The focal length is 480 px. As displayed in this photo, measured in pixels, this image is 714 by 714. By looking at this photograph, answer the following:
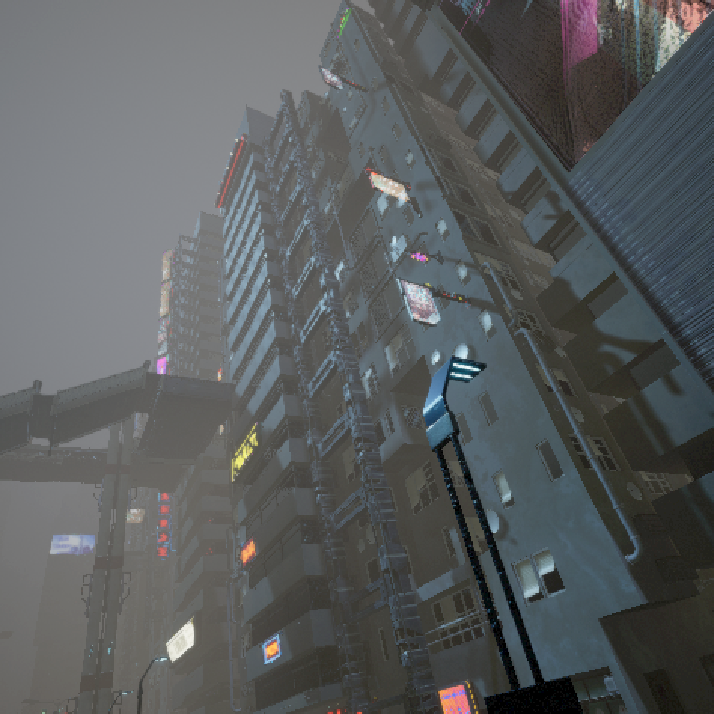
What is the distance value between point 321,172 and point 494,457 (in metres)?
27.7

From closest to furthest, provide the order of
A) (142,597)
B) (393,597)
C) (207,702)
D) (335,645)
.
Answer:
1. (393,597)
2. (335,645)
3. (207,702)
4. (142,597)

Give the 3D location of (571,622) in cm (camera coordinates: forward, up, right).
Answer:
(1385, -789, 636)

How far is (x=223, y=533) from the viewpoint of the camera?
47.5 metres

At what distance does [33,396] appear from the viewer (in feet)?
103

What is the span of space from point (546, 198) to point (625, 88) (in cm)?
2140

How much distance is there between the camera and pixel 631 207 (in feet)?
42.6

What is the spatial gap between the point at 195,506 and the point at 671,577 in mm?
50313

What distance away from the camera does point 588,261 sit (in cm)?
1732

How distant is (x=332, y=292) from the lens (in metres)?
28.0

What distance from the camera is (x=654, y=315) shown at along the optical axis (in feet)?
38.6

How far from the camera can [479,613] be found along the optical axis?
59.4 ft

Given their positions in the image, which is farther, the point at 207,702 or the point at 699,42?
the point at 207,702

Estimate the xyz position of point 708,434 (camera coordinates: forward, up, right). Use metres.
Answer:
(13.33, -2.21, 9.92)

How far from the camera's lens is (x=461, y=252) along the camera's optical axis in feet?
69.7

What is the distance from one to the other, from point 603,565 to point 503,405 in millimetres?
6118

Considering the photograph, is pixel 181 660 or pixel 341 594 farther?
pixel 181 660

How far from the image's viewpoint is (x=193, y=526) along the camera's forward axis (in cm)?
5083

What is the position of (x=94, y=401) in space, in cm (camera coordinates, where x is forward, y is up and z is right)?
(3386, -317, -1830)

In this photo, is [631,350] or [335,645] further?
[335,645]

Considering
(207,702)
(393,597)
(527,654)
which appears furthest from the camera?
(207,702)

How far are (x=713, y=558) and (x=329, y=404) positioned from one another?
2088 cm

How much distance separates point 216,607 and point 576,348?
135 ft
